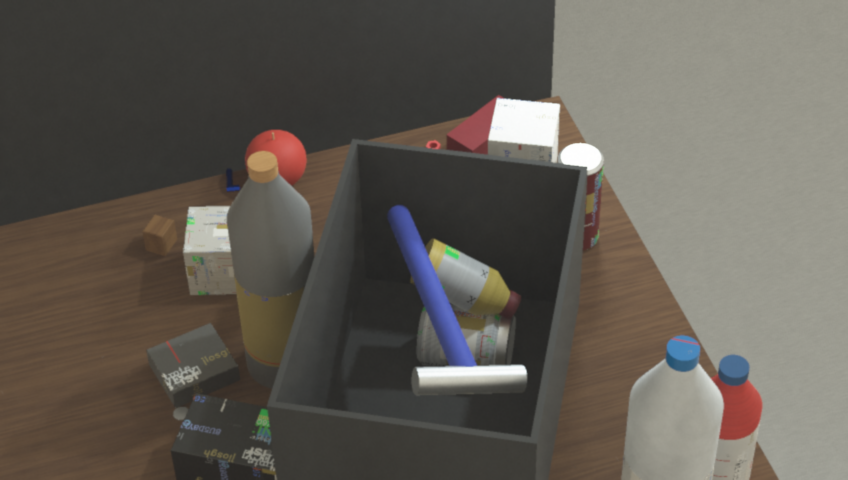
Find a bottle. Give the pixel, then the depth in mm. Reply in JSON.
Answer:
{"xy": [268, 262], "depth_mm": 1851}

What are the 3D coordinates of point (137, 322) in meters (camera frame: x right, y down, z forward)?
(-0.333, 0.096, 2.076)

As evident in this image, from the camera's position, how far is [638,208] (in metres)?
3.28

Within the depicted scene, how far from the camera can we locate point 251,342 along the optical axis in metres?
1.96

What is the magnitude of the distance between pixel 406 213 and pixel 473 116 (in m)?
0.33

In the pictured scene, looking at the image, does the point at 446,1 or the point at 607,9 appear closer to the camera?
the point at 446,1

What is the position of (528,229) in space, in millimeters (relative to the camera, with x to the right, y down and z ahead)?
(117, -12, 2002)

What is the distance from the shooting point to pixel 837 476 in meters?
2.85

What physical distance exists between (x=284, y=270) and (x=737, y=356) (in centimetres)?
47.3

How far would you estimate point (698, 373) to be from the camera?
1.64 meters

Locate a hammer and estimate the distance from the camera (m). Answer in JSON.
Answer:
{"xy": [447, 328], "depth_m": 1.797}

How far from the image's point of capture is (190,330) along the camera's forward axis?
81.32 inches

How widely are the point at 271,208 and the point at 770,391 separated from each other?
1.39 m

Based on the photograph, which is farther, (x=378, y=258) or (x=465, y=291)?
(x=378, y=258)

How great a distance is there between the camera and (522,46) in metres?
2.33

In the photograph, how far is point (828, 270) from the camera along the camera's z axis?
3.16 metres

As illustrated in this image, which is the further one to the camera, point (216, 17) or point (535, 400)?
point (216, 17)

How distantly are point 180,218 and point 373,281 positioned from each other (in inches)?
10.41

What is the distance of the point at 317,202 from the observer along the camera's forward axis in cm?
220.7
